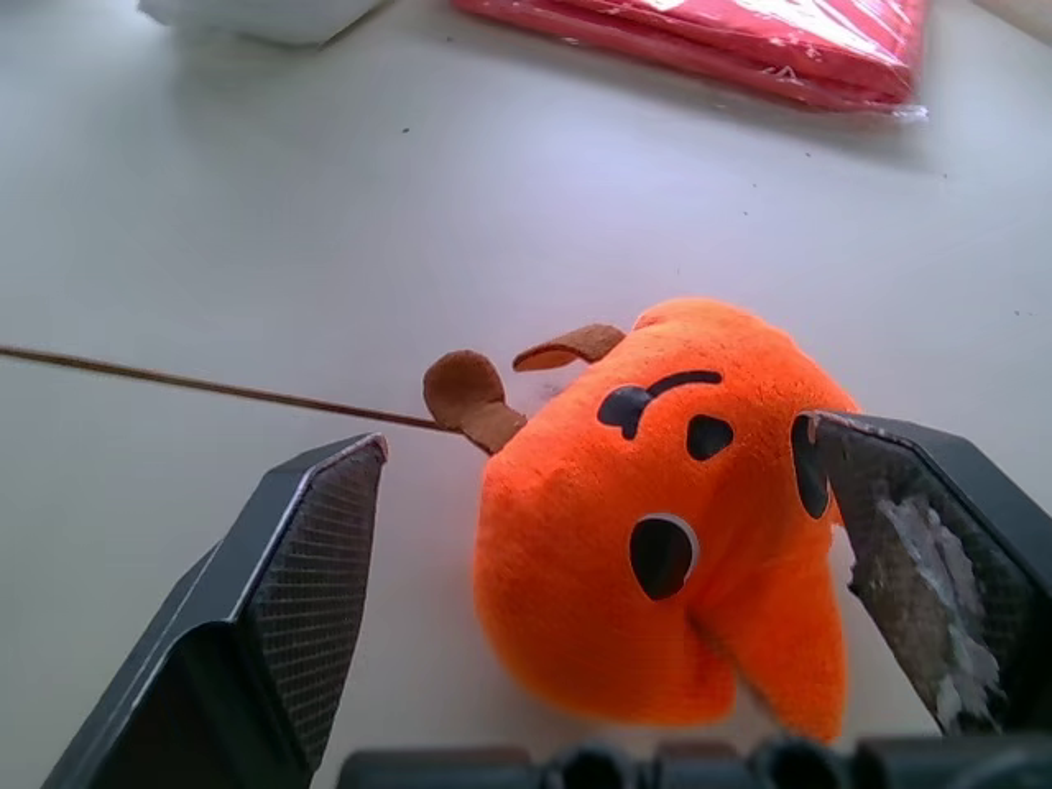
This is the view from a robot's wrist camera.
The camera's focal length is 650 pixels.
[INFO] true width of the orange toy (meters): 0.065
